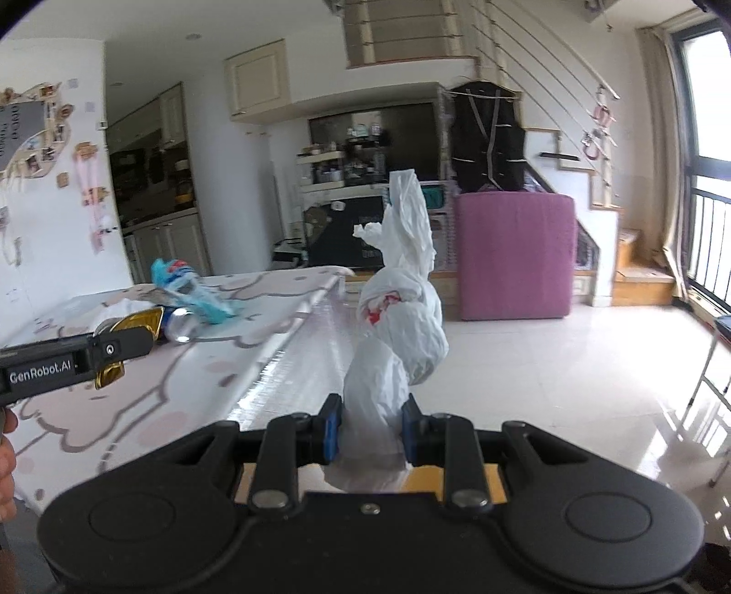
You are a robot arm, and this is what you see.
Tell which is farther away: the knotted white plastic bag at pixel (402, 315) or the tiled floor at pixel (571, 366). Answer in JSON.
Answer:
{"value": "tiled floor"}
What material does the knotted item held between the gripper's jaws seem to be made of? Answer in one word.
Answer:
Plastic
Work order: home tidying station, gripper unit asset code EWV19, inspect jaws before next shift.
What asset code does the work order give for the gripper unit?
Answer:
EWV19
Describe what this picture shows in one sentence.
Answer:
A black gripper holds up a knotted white bag beside a table with a patterned cover, in a bright home with a staircase and a large window.
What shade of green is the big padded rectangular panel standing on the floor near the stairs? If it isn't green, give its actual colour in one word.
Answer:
Purple
